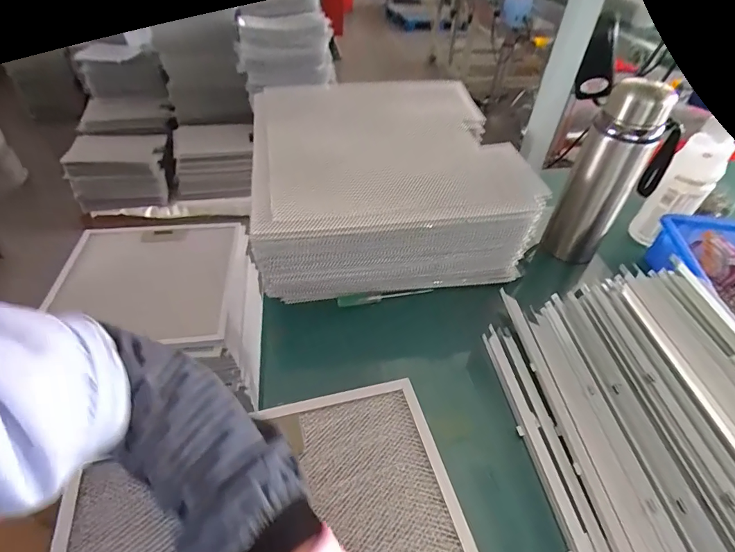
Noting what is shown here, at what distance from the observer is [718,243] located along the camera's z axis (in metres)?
0.576

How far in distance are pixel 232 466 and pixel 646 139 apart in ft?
1.858

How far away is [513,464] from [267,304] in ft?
1.484

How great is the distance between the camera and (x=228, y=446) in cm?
28.3

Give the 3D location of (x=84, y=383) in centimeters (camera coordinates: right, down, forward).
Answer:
(-17.2, 6.5, 24.5)

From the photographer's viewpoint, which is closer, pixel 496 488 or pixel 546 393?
pixel 546 393

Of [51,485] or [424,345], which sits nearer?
[51,485]

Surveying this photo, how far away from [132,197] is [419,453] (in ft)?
5.216

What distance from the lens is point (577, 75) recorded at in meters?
0.568

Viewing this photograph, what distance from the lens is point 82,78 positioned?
149.4 cm

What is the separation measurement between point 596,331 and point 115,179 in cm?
162.3

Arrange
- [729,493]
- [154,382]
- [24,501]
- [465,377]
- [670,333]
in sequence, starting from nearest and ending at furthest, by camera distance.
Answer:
[24,501], [154,382], [729,493], [670,333], [465,377]

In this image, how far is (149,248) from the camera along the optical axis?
89.8cm

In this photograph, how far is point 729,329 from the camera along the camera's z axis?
409 millimetres

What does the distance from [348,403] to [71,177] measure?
1448 mm

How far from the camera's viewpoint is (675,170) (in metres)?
0.582

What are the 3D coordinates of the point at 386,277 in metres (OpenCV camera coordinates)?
(0.024, 0.001, 0.518)

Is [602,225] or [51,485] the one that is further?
[602,225]

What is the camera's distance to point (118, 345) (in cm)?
27.8

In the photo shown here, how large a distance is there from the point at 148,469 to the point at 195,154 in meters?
1.498

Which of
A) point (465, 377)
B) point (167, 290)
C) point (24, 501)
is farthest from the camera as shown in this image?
point (167, 290)

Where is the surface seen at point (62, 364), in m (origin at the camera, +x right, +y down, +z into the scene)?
(-0.175, 0.051, 0.232)

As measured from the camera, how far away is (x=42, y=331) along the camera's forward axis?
235mm
